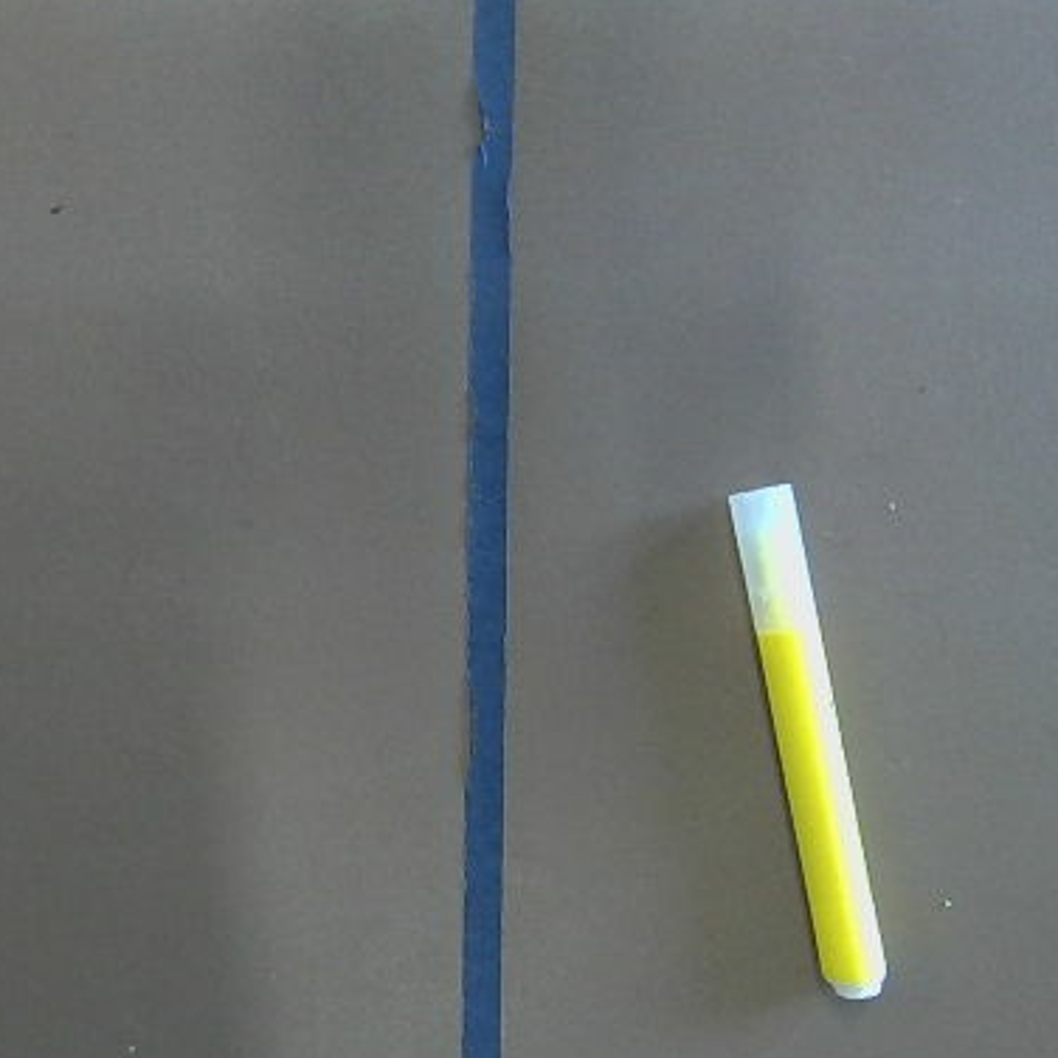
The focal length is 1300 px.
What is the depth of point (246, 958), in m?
0.344
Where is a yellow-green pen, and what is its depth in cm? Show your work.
Pixel: (772, 555)
Endpoints: (760, 491), (859, 997)
Apparent size = √((859 − 760)² + (997 − 491)²) = 516 px
Actual size ≈ 13.2 cm
Depth = focal length × actual size / apparent size = 1300 × 13.2 / 516 = 33.3 cm
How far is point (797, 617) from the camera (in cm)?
32.7
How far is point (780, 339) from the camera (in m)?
0.327
